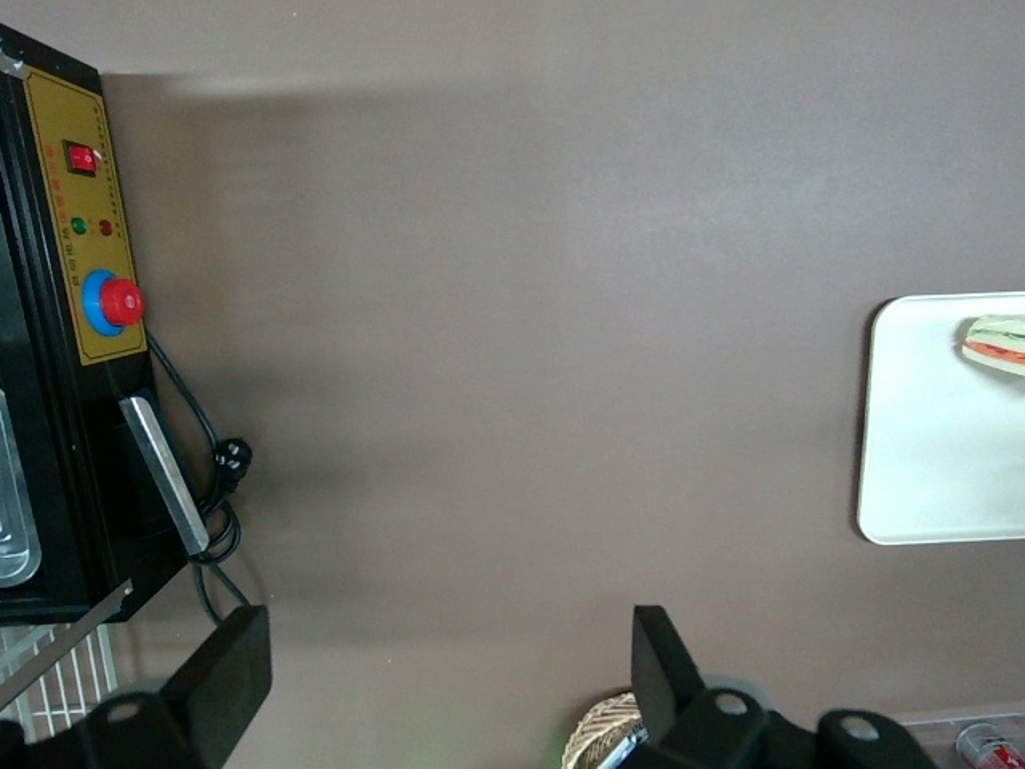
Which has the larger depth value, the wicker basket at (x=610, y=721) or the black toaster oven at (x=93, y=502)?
The wicker basket.
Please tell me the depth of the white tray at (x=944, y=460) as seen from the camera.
63.5 centimeters.
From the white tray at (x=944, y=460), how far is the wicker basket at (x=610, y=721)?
43.8 centimeters.
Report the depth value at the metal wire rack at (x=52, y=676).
63.5 centimeters.
